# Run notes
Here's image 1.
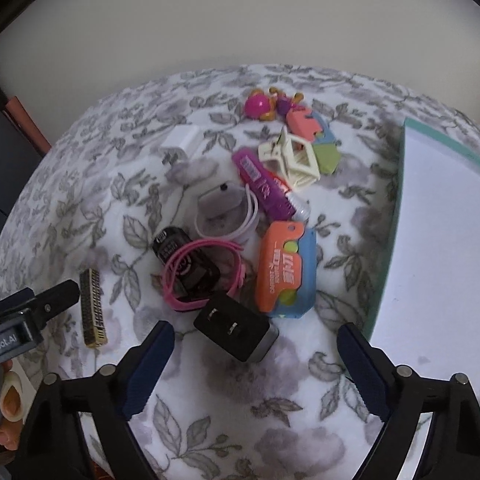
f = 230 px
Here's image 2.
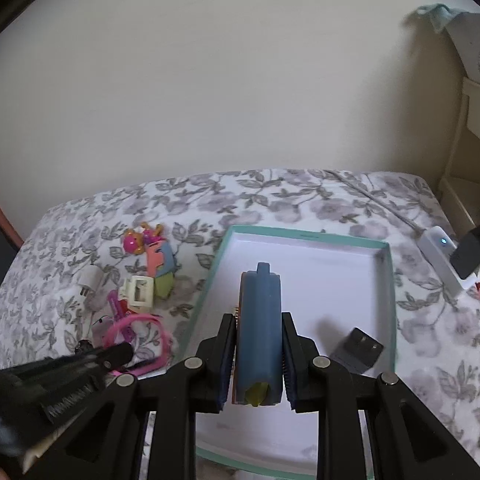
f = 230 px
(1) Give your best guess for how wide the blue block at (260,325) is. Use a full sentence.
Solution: For the blue block at (260,325), the width is 0.021 m.
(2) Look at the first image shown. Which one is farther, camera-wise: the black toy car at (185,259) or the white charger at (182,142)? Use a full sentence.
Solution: From the camera's viewpoint, the farther of the black toy car at (185,259) and the white charger at (182,142) is the white charger.
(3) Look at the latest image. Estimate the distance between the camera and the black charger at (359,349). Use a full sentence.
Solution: From where the picture was taken, the black charger at (359,349) is about 0.182 m away.
